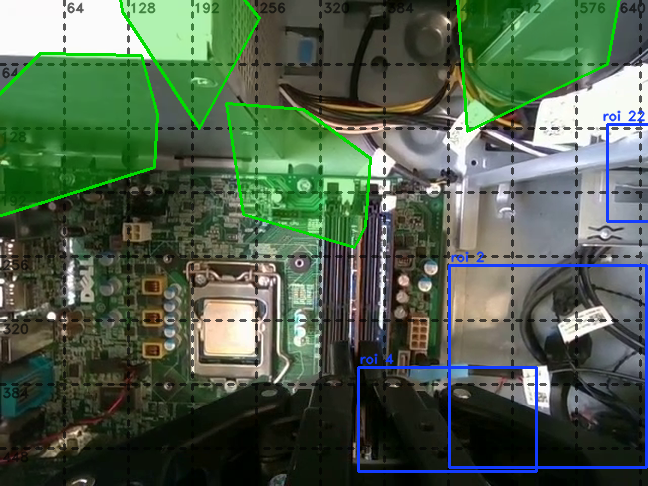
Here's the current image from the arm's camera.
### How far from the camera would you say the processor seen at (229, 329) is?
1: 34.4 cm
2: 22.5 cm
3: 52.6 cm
2

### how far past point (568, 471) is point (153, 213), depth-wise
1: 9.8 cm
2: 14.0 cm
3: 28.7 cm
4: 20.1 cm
2

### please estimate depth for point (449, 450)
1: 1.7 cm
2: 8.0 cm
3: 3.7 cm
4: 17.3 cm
2

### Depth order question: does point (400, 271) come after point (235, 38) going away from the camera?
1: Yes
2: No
1

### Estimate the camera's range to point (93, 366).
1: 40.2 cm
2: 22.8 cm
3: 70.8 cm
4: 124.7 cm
2

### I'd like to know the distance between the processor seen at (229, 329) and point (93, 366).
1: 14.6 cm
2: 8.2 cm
2

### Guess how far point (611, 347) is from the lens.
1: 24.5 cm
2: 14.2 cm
1

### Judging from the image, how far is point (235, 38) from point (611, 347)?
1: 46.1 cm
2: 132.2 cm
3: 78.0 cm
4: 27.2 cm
4

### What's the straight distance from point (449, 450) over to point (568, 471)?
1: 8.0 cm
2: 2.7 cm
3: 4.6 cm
2

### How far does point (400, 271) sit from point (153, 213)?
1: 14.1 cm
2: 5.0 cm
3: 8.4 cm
1

